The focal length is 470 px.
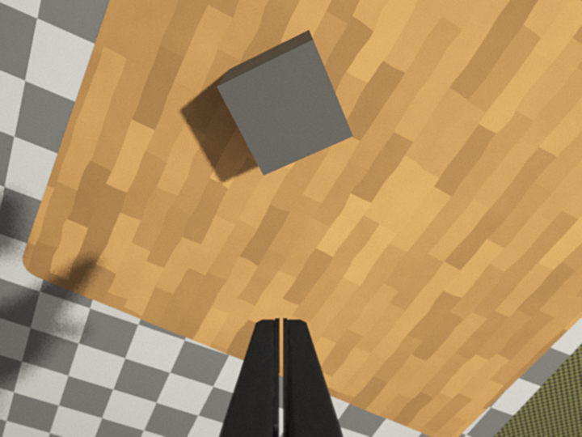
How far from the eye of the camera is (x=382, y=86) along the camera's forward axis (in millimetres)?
320

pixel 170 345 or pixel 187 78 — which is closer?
pixel 187 78

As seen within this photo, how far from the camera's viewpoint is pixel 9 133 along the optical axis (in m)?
0.34

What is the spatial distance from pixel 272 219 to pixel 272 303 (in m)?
0.08

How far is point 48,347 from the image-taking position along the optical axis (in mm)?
427

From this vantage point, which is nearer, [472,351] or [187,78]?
[187,78]

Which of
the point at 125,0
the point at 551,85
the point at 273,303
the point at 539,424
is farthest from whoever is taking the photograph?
the point at 539,424

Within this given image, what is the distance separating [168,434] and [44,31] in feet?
1.26

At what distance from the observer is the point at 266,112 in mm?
269

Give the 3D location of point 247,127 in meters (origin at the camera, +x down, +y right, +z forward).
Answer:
(-0.053, -0.025, 0.273)

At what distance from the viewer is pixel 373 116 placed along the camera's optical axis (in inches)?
12.99

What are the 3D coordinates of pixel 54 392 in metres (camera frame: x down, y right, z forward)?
(0.167, -0.228, 0.452)

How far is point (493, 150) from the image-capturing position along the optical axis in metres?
0.34

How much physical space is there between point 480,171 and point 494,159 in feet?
0.04

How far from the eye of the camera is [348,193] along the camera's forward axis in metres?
0.36

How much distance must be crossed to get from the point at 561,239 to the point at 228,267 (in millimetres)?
268

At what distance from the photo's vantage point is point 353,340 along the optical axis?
42.1 cm
